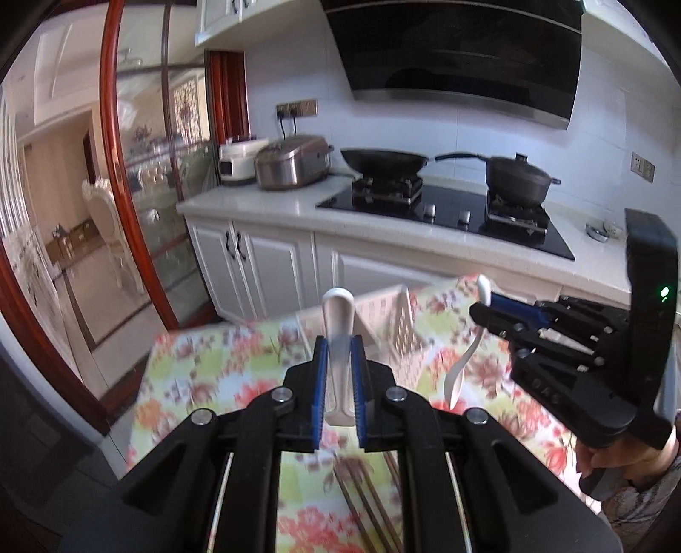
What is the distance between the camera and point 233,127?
51.66 inches

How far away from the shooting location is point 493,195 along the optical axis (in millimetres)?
720

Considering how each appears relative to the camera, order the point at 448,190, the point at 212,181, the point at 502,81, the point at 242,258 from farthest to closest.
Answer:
the point at 212,181, the point at 242,258, the point at 448,190, the point at 502,81

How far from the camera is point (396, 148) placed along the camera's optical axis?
106.7 cm

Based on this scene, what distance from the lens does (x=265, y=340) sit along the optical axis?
476 mm

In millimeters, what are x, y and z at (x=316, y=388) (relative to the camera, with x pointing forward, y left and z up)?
(84, 8, -37)

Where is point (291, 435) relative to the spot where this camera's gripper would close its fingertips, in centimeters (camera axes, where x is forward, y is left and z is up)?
(-6.6, 1.3, -1.0)

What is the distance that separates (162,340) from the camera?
1.527 feet

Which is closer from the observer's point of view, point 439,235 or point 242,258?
point 439,235

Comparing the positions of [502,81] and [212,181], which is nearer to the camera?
[502,81]

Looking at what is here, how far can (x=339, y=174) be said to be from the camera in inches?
48.10

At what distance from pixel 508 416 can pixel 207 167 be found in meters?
1.749

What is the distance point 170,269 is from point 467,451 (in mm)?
1569

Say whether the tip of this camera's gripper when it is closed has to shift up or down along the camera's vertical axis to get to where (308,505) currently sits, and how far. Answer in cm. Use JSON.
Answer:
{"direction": "down", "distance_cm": 24.2}

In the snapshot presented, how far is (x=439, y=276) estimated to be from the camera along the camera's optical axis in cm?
68.4

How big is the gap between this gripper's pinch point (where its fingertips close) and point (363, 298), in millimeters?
205

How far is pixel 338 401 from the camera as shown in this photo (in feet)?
0.397

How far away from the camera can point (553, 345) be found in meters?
0.112

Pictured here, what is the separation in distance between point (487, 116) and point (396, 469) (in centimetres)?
119.5

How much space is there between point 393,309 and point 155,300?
1.357m

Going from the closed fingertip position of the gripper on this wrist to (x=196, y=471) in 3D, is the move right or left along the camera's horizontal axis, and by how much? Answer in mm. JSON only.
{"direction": "left", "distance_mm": 33}

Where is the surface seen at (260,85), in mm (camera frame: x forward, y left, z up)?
(1160, 457, 1118)

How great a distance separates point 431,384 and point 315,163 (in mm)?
969

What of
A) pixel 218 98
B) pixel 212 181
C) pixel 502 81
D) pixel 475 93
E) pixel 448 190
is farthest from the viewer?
pixel 212 181

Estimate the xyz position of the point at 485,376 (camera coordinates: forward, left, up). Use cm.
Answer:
(37.6, -24.8, -16.4)

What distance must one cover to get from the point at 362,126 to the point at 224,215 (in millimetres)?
739

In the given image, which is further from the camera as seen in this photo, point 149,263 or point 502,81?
point 149,263
